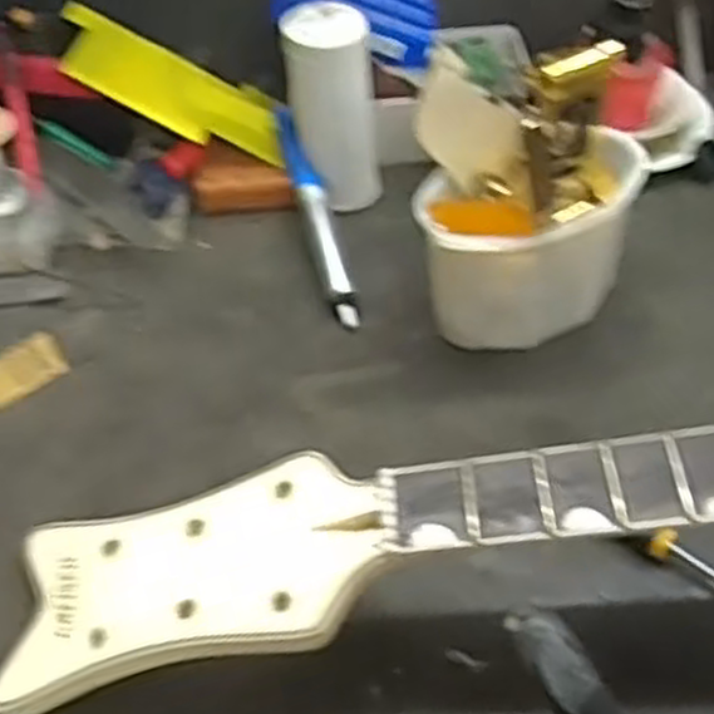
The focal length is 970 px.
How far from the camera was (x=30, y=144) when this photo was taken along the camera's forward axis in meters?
0.653

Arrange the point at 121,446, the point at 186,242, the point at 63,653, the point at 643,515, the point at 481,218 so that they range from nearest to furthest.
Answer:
the point at 643,515
the point at 63,653
the point at 481,218
the point at 121,446
the point at 186,242

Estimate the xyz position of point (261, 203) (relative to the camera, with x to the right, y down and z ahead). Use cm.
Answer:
(-6.5, -10.6, 67.9)

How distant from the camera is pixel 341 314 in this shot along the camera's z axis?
0.621 meters

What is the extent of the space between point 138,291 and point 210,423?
125 millimetres

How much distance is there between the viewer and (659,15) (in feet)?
2.294

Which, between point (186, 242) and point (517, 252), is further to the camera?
point (186, 242)

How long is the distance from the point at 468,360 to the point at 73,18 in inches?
13.98

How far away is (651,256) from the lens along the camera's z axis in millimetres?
639

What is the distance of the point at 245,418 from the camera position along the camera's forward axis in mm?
581

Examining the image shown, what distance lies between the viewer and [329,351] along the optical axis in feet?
1.982

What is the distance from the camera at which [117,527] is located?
50.4 centimetres

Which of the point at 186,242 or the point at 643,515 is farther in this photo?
the point at 186,242

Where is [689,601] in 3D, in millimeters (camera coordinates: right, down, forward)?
(167, 123, 481)

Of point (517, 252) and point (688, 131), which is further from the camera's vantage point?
point (688, 131)

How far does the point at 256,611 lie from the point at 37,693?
111 millimetres

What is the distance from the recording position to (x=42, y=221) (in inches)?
26.49

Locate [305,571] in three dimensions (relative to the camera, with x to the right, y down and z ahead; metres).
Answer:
(-0.022, 0.094, 0.440)

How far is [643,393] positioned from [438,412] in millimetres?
125

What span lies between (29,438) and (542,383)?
30.1cm

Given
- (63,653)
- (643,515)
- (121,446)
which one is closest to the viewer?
(643,515)

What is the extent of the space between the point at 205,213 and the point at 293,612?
34.0 centimetres

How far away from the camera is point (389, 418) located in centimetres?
57.8
